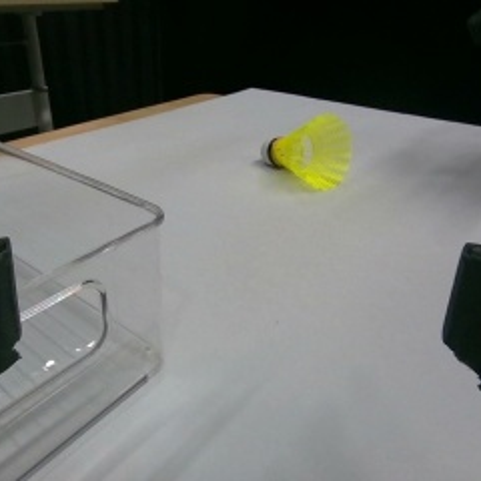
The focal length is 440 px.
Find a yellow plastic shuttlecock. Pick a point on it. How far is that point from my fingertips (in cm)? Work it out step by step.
Where the fingertips would meet: pixel (227, 269), depth ~ 11.4 cm
Yellow plastic shuttlecock: pixel (313, 151), depth ~ 39.7 cm
Ahead = object depth - fingertip depth = 39.7 - 11.4 = 28.3 cm
Right of the fingertips ~ 10.3 cm
Down from the fingertips ~ -8.9 cm
Distance = sqrt(ahead**2 + right**2 + down**2) = sqrt(28.3**2 + 10.3**2 + (-8.9)**2) = 31.4 cm
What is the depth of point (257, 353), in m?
0.213
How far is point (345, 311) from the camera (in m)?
0.241
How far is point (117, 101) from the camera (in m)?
2.088
